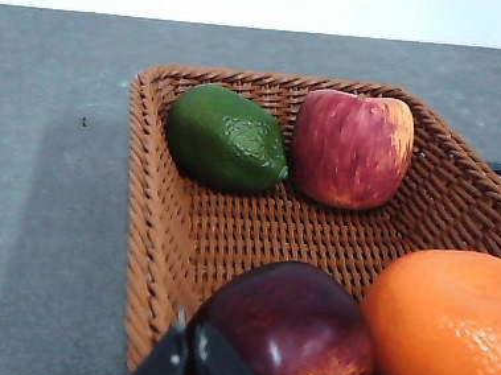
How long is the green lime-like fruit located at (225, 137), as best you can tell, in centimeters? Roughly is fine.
8 cm
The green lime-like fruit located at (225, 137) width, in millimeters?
57 mm
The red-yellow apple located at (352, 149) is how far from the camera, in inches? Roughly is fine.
13 in
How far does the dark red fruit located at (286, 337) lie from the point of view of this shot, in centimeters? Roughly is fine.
20 cm
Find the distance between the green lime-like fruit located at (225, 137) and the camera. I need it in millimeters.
348 mm
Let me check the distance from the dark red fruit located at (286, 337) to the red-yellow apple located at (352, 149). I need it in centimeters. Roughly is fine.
17 cm
